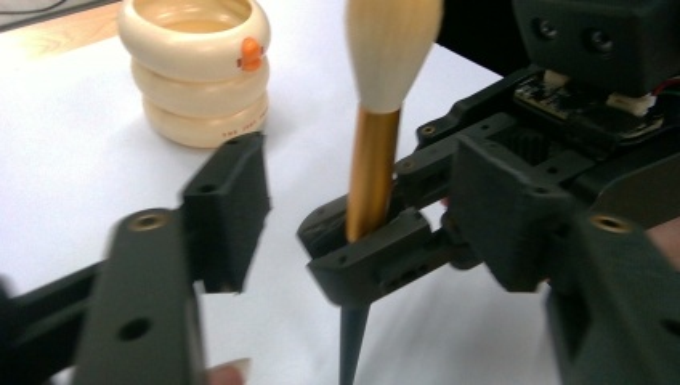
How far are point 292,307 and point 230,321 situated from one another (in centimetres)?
3.9

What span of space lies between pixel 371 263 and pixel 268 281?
14.4cm

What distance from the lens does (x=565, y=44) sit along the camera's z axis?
0.388 ft

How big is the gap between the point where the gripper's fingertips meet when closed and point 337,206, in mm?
20

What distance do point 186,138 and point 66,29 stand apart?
0.258 m

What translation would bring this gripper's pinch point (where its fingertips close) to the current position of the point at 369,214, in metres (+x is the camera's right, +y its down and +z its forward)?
(0.005, 0.011, 0.001)

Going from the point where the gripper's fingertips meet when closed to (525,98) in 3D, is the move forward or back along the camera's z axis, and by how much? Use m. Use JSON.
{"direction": "forward", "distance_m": 0.024}

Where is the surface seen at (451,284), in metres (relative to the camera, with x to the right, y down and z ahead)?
(0.082, 0.068, 0.258)

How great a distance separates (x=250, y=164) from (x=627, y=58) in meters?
0.113

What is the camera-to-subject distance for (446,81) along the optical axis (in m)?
0.426

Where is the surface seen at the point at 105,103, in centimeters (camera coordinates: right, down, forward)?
(-20.5, -7.8, 30.2)

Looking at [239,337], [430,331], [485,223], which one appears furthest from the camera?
[430,331]

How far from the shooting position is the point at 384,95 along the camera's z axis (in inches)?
3.24

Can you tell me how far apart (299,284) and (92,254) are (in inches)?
5.30

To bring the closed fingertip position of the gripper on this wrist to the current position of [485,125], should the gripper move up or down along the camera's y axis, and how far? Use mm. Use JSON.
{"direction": "up", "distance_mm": 22}

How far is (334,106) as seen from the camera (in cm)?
35.6

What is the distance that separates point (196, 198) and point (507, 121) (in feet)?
0.378

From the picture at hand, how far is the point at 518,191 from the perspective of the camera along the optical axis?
76mm

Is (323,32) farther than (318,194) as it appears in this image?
Yes

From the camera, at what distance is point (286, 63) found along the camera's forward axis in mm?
385

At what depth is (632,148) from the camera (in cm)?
10.5

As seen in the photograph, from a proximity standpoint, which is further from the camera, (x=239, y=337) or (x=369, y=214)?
(x=239, y=337)

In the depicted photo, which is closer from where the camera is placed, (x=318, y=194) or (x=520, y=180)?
(x=520, y=180)

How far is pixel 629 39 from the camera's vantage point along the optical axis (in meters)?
0.098

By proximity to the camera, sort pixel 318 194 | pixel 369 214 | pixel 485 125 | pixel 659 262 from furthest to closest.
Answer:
pixel 318 194, pixel 485 125, pixel 369 214, pixel 659 262

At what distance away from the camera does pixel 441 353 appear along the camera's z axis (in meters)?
0.226

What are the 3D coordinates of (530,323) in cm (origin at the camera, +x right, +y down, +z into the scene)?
(13.7, 9.4, 25.0)
